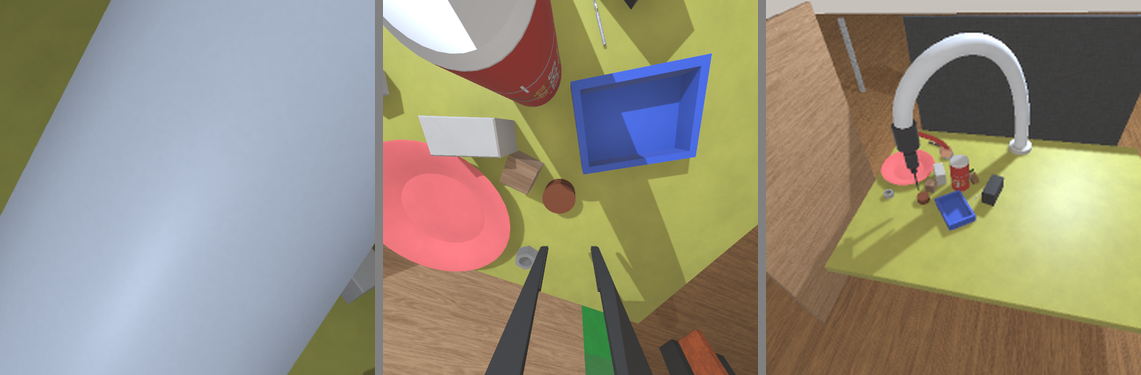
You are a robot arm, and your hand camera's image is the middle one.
What is the distance between the camera and the surface at (692, 341)?
A) 2.34 meters
B) 1.40 meters
Answer:
B) 1.40 meters
how far away is the surface at (745, 289) from the camera in this shot
A) 2.38 meters
B) 1.20 meters
C) 0.85 meters
D) 1.69 meters
Answer:
B) 1.20 meters
If I'm looking through this camera, how far away is the block at (521, 171)?
A) 0.16 meters
B) 0.07 meters
C) 0.10 meters
D) 0.04 meters
Answer:
A) 0.16 meters
Find the depth of the nut at (525, 261).
A) 0.25 meters
B) 1.82 meters
C) 0.94 meters
D) 0.49 meters
Answer:
A) 0.25 meters
Depth to the can at (484, 42), please.
A) 0.05 meters
B) 0.03 meters
C) 0.01 meters
D) 0.02 meters
Answer:
A) 0.05 meters
From the camera, how far is the surface at (712, 23)?
A) 0.14 meters
B) 0.21 meters
Answer:
A) 0.14 meters
How far is the block at (521, 171) to the plate at (440, 210)?
A) 0.02 meters
B) 0.07 meters
C) 0.03 meters
D) 0.16 meters
Answer:
D) 0.16 meters
The tray at (640, 114) — depth?
A) 0.09 meters
B) 0.17 meters
C) 0.32 meters
Answer:
B) 0.17 meters
